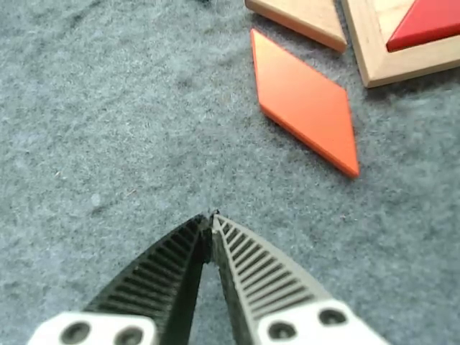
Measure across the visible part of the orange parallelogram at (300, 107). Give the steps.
Real span ≈ 2.6 cm
Edges: (285, 129), (323, 76)
Apparent span = √((323 - 285)² + (129 - 76)²) = 65 px
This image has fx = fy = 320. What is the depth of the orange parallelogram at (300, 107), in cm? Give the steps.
Depth = focal length × real span / apparent span = 320 × 2.6 / 65 = 12.8 cm
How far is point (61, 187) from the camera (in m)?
0.15
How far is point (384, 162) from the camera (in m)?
0.13
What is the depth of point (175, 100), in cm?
15.0
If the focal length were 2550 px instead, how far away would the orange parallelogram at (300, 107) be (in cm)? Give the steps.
Depth = focal length × real span / apparent span = 2550 × 2.6 / 65 = 102.0 cm
